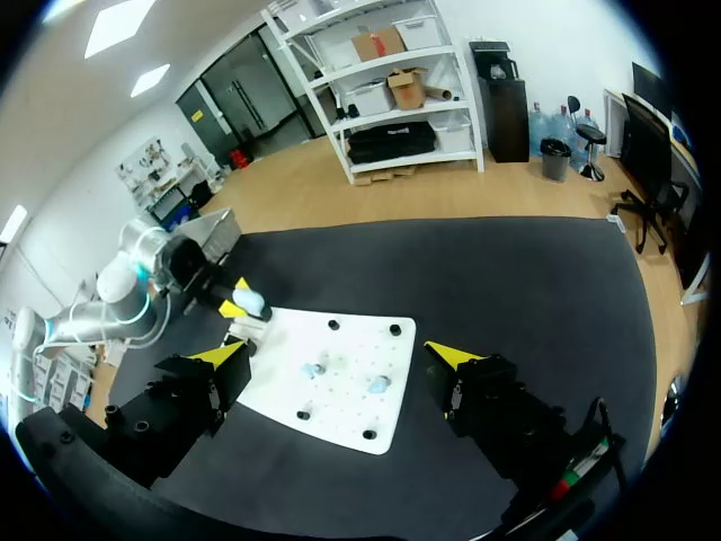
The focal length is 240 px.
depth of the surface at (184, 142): 3498 mm
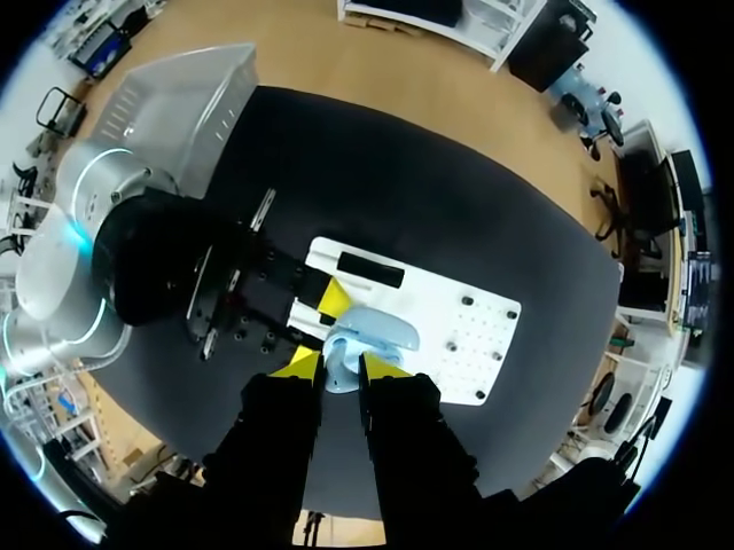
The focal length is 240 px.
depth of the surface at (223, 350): 273 mm
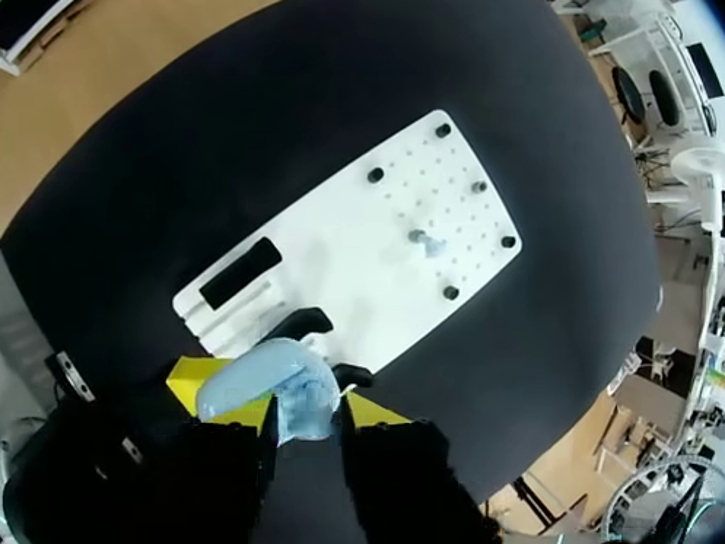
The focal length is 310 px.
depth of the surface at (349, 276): 251 mm
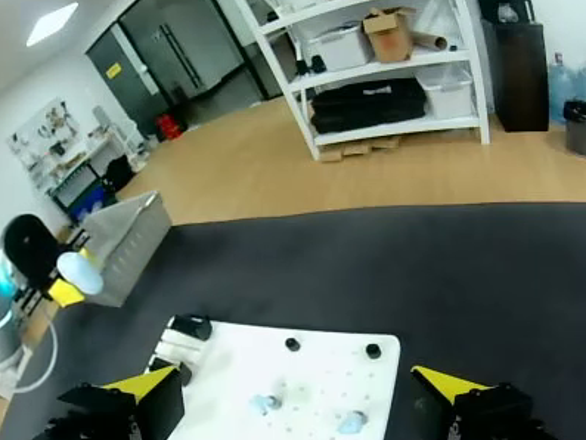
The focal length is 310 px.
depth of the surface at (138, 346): 389 mm
